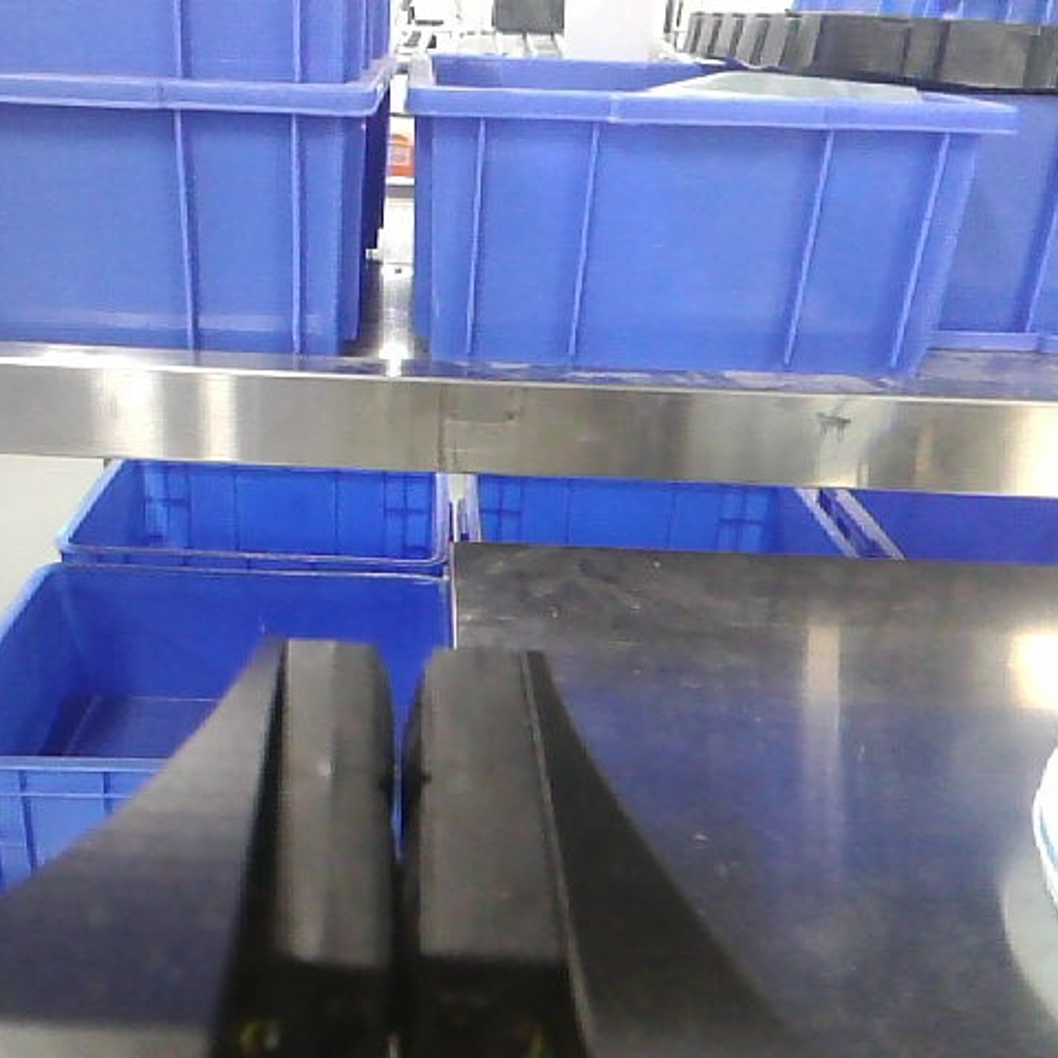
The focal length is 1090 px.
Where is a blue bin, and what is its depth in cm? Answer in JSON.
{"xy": [609, 225], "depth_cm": 65.5}
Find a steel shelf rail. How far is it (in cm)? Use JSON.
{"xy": [986, 424], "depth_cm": 62.3}
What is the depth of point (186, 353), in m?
0.664
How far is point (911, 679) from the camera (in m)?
0.539
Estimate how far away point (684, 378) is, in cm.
65.3
